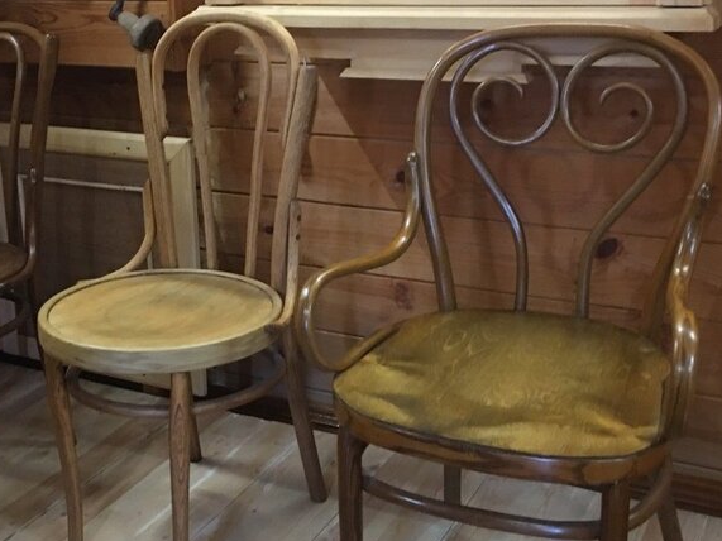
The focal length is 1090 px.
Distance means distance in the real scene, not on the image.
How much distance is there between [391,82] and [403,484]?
2.50 feet

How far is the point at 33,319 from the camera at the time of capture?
241 centimetres

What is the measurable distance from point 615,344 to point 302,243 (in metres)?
0.78

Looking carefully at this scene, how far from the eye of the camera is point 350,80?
2.06m

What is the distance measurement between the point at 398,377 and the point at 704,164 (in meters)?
0.52

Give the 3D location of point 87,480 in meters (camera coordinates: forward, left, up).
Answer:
(2.10, 0.53, -0.41)

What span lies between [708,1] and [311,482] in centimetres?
106

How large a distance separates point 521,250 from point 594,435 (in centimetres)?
48

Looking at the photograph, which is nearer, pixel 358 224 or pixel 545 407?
pixel 545 407

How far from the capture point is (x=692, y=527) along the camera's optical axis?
1.96 m

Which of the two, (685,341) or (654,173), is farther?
(654,173)

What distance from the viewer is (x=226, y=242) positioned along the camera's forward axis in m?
2.32

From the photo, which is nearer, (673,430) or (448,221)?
(673,430)

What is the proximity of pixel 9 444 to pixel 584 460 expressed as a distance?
1.38m

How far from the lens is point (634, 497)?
208 cm

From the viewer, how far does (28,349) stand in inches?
103

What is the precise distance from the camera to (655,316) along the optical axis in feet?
5.45

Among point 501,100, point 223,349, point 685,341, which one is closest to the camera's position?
point 685,341

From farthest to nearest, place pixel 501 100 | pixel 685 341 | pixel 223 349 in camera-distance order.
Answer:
pixel 501 100 > pixel 223 349 > pixel 685 341

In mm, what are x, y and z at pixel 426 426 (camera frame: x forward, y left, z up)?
(1386, -81, -196)

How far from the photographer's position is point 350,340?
2237 mm

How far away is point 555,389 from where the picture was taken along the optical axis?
4.82 ft

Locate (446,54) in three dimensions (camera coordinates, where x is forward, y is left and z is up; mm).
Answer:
(1687, -132, 333)
